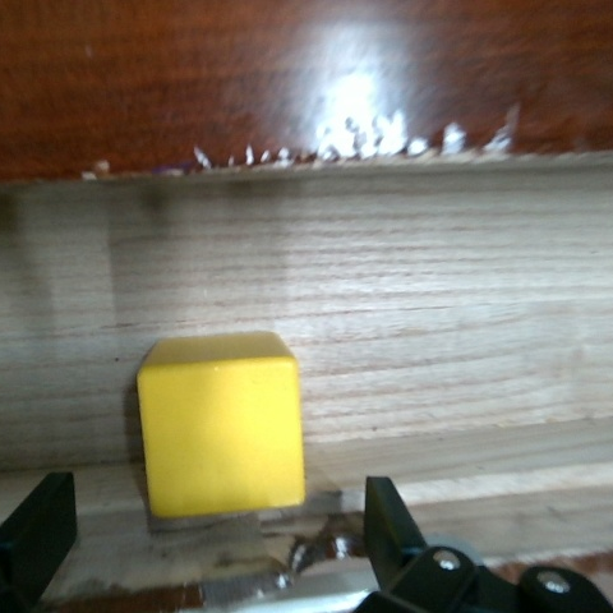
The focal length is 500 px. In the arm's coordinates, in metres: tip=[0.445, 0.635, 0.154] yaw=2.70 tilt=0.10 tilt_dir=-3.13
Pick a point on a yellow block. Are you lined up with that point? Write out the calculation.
Yellow block: at (221, 420)
Spot straight below the gripper: (224, 488)
Offset right in the image ~ -0.001 m
Offset up in the image ~ 0.026 m
Image right, in the arm's axes = (cos(yaw), sin(yaw)) = (cos(2.70), sin(2.70)) = (-0.904, 0.427)
Image up, in the arm's axes = (-sin(yaw), cos(yaw)) = (-0.427, -0.904)
Move = offset right * image right + offset up * image up = -0.001 * (-0.904, 0.427) + 0.026 * (-0.427, -0.904) = (-0.010, -0.024) m
New position = tip + move = (0.445, 0.635) + (-0.010, -0.024) = (0.435, 0.611) m
Distance to move = sqrt((-0.010)**2 + (-0.024)**2) = 0.026 m
Lined up (within 0.02 m)? 0.026 >= 0.02, so no
